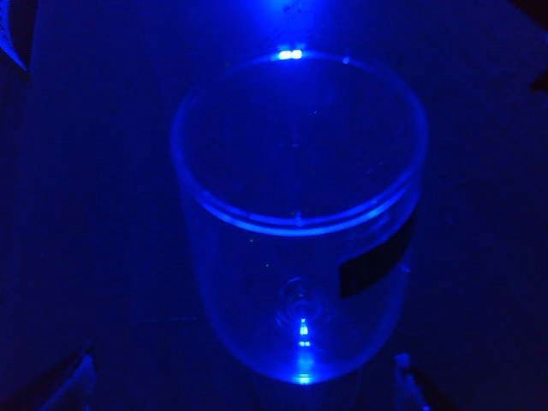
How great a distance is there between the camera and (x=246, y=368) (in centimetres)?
27.6

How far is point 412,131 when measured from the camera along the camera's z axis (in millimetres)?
388

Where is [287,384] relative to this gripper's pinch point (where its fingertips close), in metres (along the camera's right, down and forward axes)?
(0.013, 0.084, 0.172)

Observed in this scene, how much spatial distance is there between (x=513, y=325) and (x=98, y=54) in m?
0.566

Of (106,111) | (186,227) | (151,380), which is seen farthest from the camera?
(106,111)

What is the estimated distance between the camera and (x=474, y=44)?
459mm

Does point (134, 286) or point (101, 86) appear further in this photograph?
point (101, 86)

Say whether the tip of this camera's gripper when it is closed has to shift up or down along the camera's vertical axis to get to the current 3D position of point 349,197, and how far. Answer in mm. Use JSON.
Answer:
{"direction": "up", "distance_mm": 46}

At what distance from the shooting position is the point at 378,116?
405 mm

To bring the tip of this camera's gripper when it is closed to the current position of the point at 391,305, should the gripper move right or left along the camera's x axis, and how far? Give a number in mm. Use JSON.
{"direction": "right", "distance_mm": 92}

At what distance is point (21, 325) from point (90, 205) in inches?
4.67

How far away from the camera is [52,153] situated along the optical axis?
42.6 cm

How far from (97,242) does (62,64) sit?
0.313 meters

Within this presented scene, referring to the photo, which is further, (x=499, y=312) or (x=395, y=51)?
(x=395, y=51)

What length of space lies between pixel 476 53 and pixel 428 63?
5.7cm

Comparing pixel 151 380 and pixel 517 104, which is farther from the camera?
pixel 517 104

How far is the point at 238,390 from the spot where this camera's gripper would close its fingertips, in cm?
19.5

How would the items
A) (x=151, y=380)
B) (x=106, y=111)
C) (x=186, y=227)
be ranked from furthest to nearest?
(x=106, y=111)
(x=186, y=227)
(x=151, y=380)

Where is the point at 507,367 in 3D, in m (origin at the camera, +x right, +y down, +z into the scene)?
(0.150, 0.107, 0.259)

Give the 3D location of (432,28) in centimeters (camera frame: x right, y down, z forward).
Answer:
(18.8, -22.0, 48.4)

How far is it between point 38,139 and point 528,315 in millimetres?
504

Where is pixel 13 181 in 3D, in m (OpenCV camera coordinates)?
(-0.280, -0.026, 0.407)

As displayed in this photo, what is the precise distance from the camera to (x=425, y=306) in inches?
11.30

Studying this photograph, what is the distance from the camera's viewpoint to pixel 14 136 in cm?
45.0

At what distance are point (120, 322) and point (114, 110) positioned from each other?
0.265m

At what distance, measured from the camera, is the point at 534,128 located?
37.6 centimetres

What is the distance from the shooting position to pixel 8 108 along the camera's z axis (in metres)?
0.484
